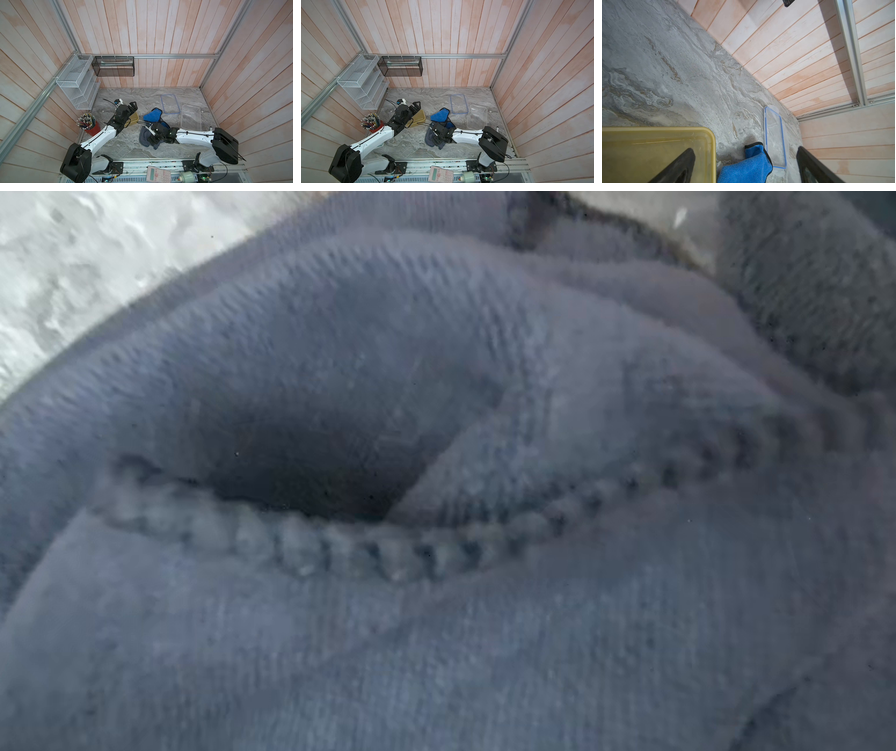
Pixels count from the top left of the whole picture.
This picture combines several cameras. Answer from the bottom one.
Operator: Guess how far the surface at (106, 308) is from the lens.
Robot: Maybe 14.8 cm.
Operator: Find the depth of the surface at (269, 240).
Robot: Close to 13.9 cm.
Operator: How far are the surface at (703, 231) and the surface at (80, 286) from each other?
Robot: Around 12.3 cm.
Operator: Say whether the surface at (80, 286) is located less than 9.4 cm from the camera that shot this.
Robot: No
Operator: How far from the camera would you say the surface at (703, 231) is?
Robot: The depth is 15.6 cm.
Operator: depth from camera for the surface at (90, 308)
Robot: 14.7 cm from the camera.
